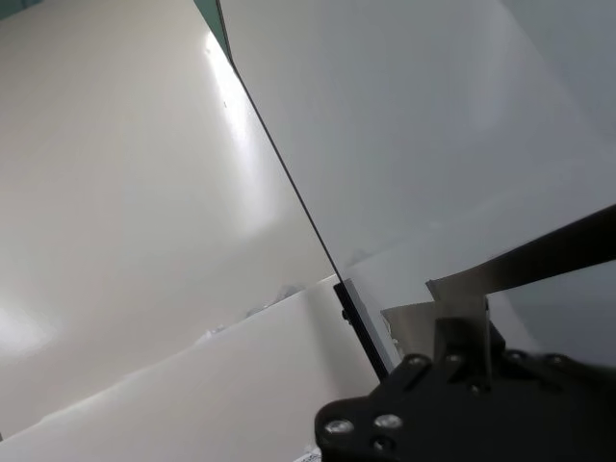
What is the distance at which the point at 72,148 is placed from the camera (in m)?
1.553

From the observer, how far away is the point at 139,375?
3.907 ft

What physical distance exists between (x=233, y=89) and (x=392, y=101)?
1.301 metres

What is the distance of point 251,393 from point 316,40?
83.3 cm

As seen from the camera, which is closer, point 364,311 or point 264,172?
point 364,311

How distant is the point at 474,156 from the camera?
0.274 metres

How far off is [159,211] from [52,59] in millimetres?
601

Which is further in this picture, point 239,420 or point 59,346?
point 59,346

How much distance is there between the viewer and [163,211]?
4.792ft

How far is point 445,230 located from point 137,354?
3.699 feet

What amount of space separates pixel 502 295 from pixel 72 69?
162.5 centimetres

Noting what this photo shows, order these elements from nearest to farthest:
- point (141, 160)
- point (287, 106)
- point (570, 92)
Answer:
1. point (570, 92)
2. point (287, 106)
3. point (141, 160)

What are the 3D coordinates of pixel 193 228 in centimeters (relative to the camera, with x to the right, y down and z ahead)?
(-30.2, -2.6, 143.7)

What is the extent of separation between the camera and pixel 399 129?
0.357 metres

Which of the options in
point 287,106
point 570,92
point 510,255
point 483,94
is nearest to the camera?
point 570,92

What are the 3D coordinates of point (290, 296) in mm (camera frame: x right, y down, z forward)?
(-53, 117, 1182)

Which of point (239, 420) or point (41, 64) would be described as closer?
point (239, 420)

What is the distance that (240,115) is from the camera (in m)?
1.544

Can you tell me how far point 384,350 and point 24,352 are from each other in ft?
3.002

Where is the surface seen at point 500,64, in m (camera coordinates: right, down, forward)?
(0.069, -0.065, 0.219)

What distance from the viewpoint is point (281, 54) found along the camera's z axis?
23.29 inches

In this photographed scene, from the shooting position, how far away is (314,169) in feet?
2.360

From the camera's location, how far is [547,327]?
0.909 ft
